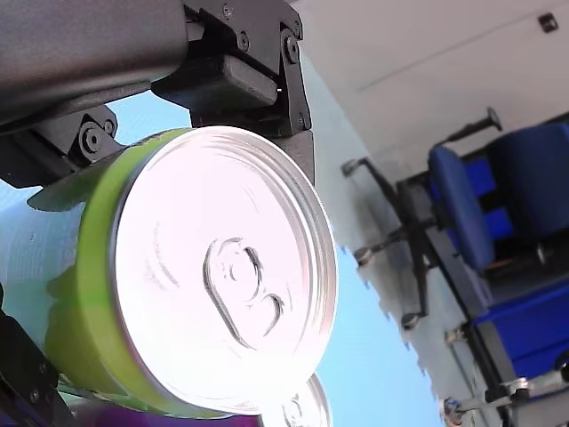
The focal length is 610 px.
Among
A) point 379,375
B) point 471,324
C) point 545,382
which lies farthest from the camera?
point 471,324

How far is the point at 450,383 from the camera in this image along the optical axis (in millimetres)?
2320

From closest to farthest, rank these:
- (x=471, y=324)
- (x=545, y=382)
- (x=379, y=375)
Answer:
(x=379, y=375) < (x=545, y=382) < (x=471, y=324)

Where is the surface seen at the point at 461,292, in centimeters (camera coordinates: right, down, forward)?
(104.6, 22.9, 269.5)

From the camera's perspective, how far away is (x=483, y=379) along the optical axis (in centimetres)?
268.1

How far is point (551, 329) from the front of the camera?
269.6 cm

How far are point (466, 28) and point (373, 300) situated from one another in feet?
5.71

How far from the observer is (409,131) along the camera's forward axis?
233.3 centimetres

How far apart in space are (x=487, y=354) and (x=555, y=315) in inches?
16.92

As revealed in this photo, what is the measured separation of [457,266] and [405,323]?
684mm

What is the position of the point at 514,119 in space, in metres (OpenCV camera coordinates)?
(1.104, -0.506, 2.153)

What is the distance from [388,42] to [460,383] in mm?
1486

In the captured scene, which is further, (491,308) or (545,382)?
(491,308)

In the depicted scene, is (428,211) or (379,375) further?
(428,211)

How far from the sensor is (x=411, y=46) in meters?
2.14

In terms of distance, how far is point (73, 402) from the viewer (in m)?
0.30

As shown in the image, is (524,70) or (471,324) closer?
(524,70)

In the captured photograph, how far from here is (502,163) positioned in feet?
6.71

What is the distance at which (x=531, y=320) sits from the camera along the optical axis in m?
2.71

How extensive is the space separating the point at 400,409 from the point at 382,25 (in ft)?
6.00

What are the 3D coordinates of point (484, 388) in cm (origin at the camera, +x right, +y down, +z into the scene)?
(120.4, 71.5, 267.6)

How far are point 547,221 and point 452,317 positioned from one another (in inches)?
31.03

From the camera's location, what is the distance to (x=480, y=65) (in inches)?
82.11
